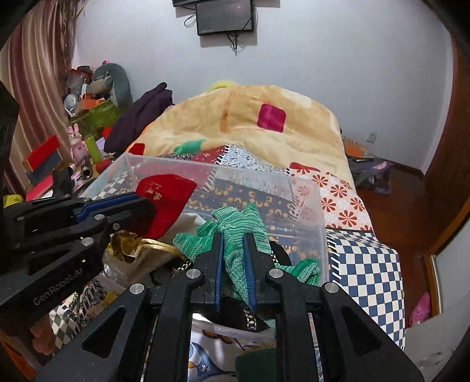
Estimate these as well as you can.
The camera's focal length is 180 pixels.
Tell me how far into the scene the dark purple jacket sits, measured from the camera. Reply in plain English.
The picture puts the dark purple jacket at a depth of 0.638m.

